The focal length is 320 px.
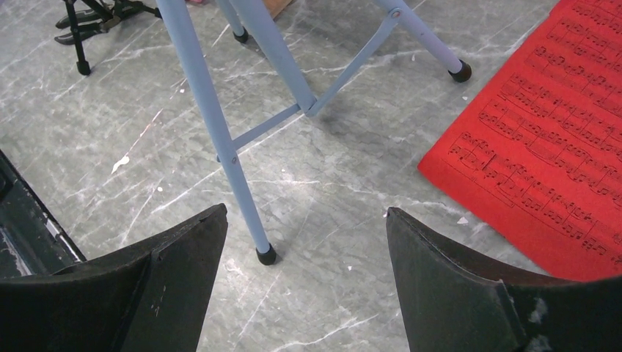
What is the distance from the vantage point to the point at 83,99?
0.50m

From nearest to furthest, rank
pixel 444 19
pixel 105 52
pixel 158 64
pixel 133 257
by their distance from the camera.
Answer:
pixel 133 257 → pixel 444 19 → pixel 158 64 → pixel 105 52

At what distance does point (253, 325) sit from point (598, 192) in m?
0.36

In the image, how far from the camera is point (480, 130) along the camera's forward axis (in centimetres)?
33.4

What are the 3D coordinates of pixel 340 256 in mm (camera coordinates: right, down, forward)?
(25, 86, 337)

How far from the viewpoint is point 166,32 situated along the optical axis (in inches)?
19.32

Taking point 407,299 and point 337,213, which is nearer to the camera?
point 407,299

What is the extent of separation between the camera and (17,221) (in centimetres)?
46.5

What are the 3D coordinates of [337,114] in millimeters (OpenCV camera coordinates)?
(24, -72, 381)

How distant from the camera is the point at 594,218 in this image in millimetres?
288

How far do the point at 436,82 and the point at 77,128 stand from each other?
0.52m

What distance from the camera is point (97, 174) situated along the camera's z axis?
0.45m

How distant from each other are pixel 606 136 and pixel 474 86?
129 mm

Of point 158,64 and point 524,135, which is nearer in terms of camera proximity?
point 524,135

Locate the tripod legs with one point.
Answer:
(213, 125)

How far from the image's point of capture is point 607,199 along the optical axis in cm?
28.9

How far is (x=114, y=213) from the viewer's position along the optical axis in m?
0.43

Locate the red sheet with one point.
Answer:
(543,146)

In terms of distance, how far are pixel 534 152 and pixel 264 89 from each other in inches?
12.44
